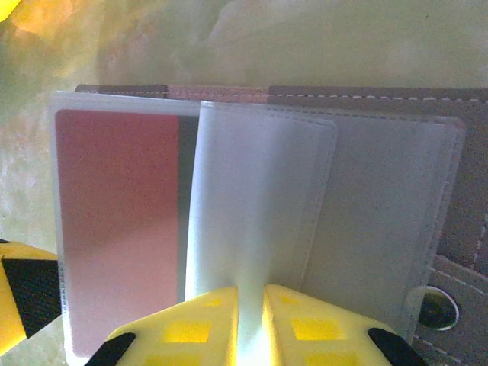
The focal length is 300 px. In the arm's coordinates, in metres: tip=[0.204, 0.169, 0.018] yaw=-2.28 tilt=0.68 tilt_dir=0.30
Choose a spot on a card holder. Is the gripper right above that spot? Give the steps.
Card holder: pixel (457, 175)
Spot straight below the gripper: (251, 299)
Gap right in the picture ≈ 0.051 m
Gap up in the picture ≈ 0.039 m
Picture right, in the arm's axes = (cos(yaw), sin(yaw)) = (cos(-2.28), sin(-2.28)) = (-0.651, -0.759)
Picture up, in the arm's axes = (-sin(yaw), cos(yaw)) = (0.759, -0.651)
Move = gap right · picture right + gap up · picture up = 0.051 · (-0.651, -0.759) + 0.039 · (0.759, -0.651) = (-0.004, -0.064) m
Target = tip + move = (0.204, 0.169) + (-0.004, -0.064) = (0.200, 0.105) m
Length of the move = √((-0.004)² + (-0.064)²) = 0.064 m
Lined up (within 0.02 m)? 0.064 ≥ 0.02, so no
